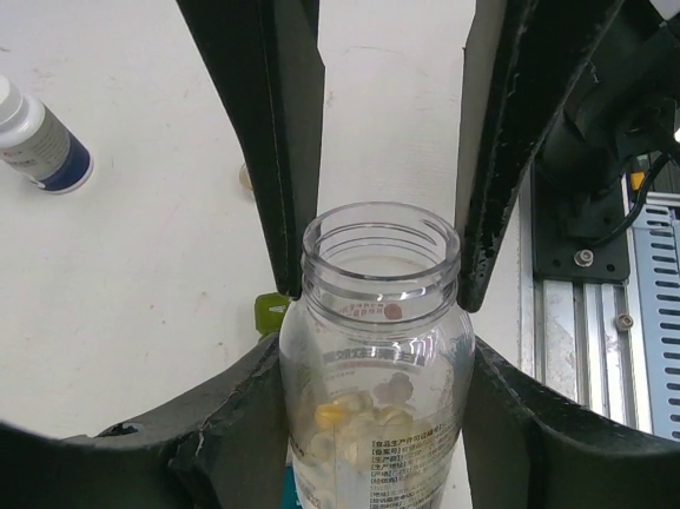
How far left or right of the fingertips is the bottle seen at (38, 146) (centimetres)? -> Just about 25.5 cm to the left.
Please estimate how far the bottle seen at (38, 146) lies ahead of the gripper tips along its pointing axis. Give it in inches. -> Around 8.4 in forward.
